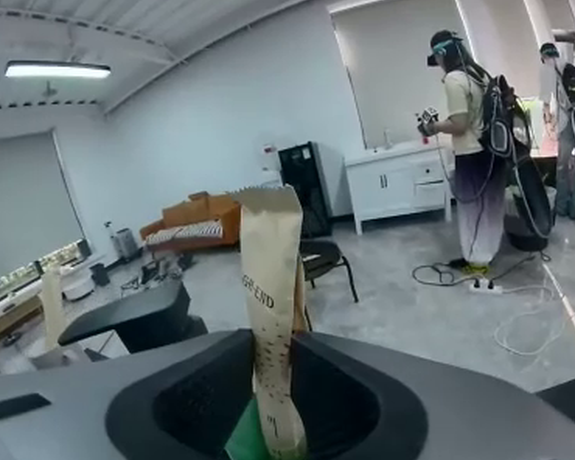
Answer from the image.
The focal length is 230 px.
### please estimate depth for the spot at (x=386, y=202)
About 7.3 ft from the camera.

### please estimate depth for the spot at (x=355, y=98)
About 8.0 ft from the camera.

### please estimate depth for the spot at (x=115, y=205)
About 11.6 ft from the camera.

